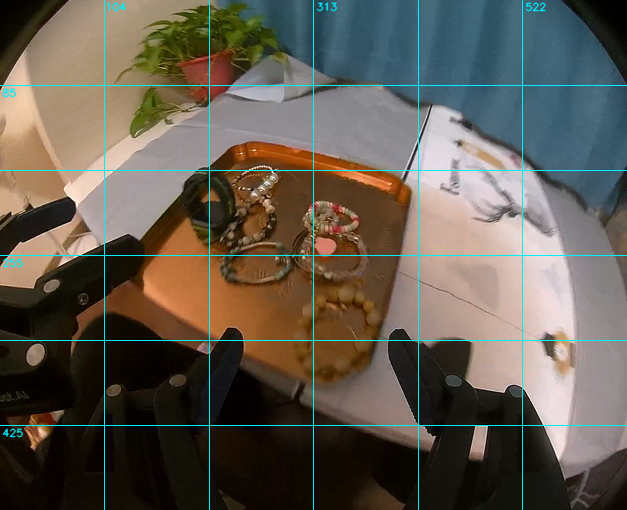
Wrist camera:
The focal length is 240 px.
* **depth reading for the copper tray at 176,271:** 21.2 cm
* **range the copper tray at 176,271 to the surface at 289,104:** 44.2 cm
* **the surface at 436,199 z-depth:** 27.7 cm
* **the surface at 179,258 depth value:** 22.0 cm
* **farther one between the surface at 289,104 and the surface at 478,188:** the surface at 289,104
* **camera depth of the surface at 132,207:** 26.7 cm
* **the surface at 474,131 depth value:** 45.4 cm
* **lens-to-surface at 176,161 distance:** 32.6 cm
